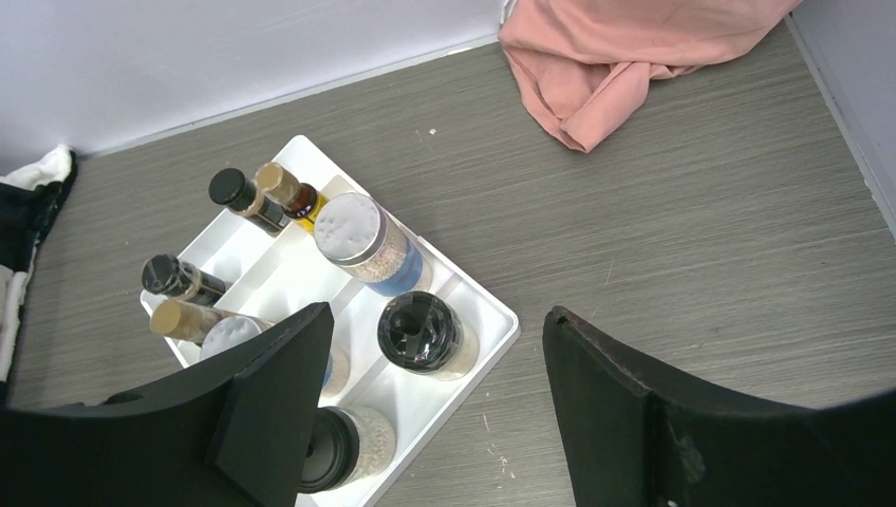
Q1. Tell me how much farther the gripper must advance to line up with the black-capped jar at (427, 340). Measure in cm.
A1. approx. 9.3cm

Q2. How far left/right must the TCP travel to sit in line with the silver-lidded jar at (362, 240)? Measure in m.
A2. left by 0.056m

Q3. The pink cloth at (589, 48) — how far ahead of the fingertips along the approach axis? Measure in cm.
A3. approx. 37.4cm

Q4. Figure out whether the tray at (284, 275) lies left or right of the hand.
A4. left

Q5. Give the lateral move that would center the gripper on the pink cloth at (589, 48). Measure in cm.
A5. right by 15.2cm

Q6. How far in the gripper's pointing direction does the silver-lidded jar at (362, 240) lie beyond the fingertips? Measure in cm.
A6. approx. 15.1cm

